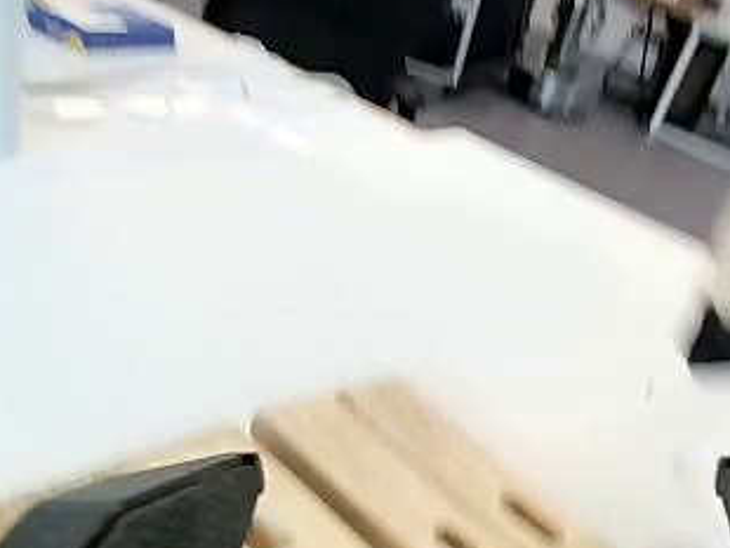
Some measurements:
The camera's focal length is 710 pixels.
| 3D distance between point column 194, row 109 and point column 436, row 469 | 46.5 cm |
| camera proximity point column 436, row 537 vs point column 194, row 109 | point column 436, row 537 |
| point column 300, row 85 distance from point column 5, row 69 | 35.1 cm |
